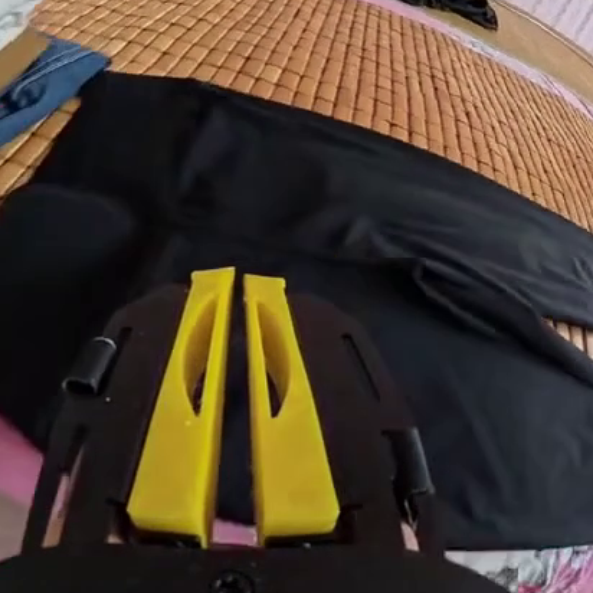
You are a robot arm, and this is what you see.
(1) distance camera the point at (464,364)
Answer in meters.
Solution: 0.336 m
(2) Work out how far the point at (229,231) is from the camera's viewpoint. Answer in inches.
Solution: 13.2 in
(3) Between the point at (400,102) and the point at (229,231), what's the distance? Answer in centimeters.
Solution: 39.8 cm
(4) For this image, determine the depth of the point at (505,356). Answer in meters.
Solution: 0.353 m
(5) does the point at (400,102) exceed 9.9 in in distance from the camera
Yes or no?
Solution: Yes
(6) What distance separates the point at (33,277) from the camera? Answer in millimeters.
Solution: 264 mm
